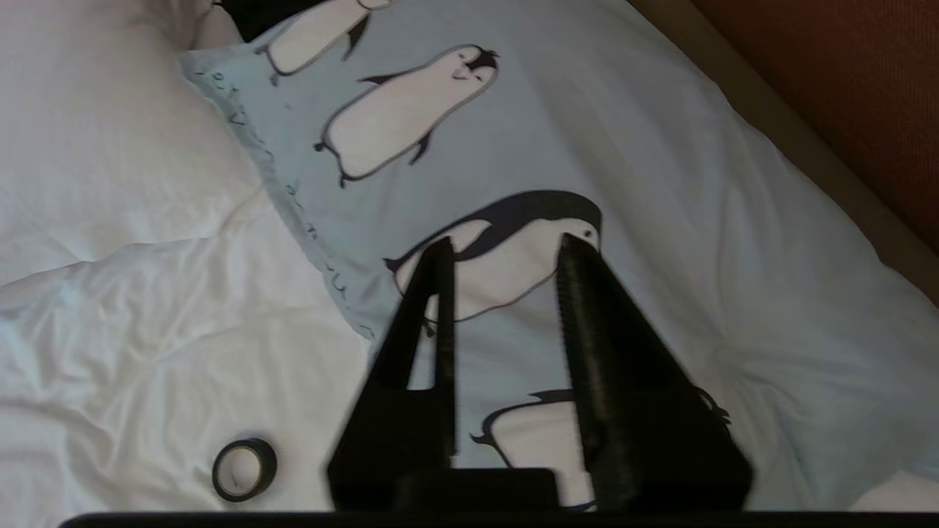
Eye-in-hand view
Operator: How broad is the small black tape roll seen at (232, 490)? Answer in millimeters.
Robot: 61 mm
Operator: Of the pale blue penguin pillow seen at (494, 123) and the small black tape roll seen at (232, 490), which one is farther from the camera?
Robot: the small black tape roll
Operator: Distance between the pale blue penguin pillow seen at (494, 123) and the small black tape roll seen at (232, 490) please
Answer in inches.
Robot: 16.2 in
